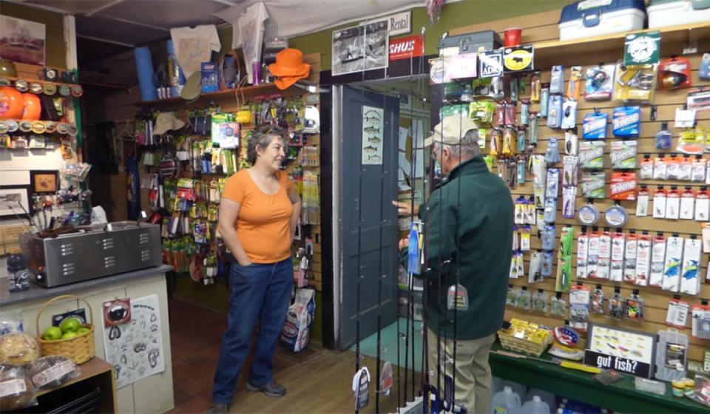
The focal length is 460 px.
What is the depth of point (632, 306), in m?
2.490
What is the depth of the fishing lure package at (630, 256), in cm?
247.5
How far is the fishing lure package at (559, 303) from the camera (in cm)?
272.1
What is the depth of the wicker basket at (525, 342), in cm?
266.6
